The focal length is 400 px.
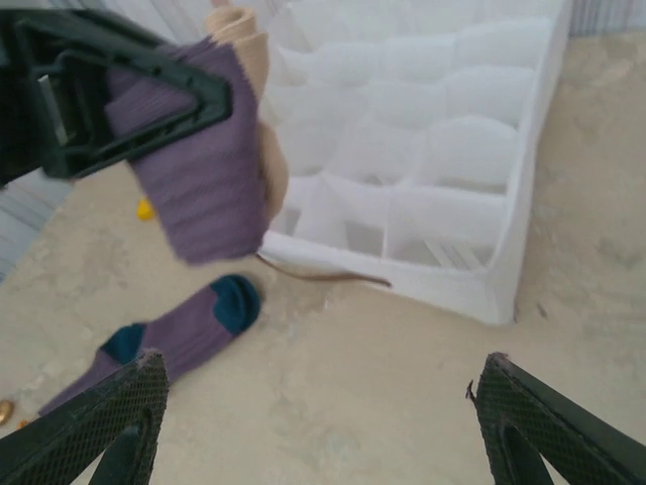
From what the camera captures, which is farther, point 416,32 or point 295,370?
point 416,32

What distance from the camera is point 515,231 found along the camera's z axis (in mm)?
258

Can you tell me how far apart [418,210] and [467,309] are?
0.084m

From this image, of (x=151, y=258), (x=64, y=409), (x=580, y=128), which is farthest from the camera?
(x=151, y=258)

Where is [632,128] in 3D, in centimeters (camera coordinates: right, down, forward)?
(28.1, -10.0, 35.6)

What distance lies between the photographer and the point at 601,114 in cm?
37.5

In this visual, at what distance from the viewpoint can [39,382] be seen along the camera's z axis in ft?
1.567

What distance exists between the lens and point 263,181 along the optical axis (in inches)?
7.54

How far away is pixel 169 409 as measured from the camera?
0.388 meters

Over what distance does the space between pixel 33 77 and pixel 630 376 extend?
37.2 centimetres

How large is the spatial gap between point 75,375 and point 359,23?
1.746ft

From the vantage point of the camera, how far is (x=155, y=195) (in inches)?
7.50

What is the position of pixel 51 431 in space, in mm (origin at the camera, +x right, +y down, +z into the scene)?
(-42, 30, 61)

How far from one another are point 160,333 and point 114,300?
0.400 ft

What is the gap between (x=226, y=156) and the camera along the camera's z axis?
177 mm

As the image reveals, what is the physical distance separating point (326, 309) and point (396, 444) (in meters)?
0.130

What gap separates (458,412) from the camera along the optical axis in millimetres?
292

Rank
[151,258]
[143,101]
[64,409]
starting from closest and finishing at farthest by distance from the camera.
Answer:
[64,409] → [143,101] → [151,258]

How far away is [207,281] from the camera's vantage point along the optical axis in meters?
0.457

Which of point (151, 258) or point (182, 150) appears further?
point (151, 258)

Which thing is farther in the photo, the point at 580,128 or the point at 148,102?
the point at 580,128

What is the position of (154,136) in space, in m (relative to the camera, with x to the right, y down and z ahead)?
(-0.074, -0.046, 0.176)

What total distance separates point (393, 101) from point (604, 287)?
23.5 centimetres
